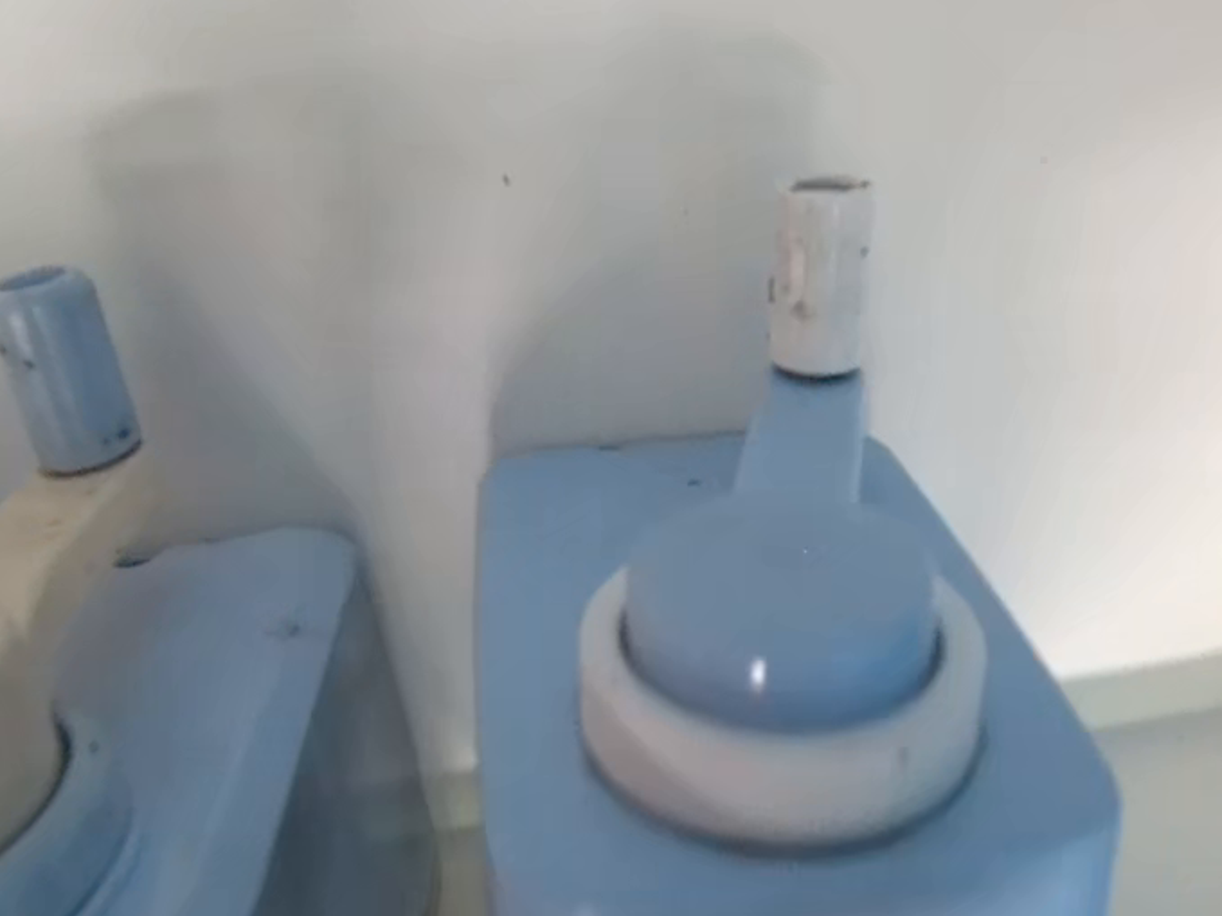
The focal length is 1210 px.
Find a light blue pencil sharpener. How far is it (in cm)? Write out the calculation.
Position in the image: (805, 814)
Opposite edges: (487, 811), (1107, 772)
Size in the image = sqrt((1107 - 487)^2 + (811 - 772)^2) = 621 px
Actual size: about 5.2 cm
Distance from the camera = focal length * actual size / size in the image = 1210 * 5.2 / 621 = 10.1 cm
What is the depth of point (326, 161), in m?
0.145
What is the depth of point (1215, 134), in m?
0.154
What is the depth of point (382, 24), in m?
0.141
